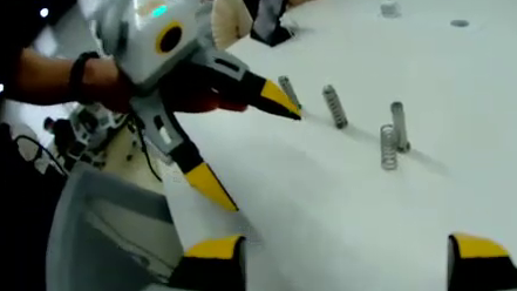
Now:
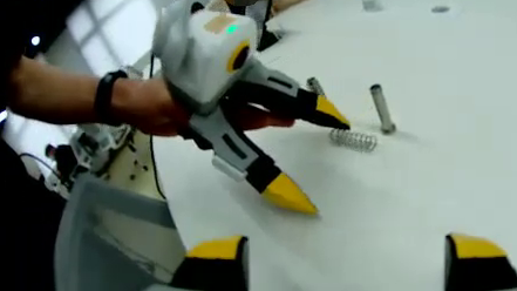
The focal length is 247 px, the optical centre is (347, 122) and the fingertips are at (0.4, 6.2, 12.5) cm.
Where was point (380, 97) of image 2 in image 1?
[400, 116]
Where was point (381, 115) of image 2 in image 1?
[398, 133]
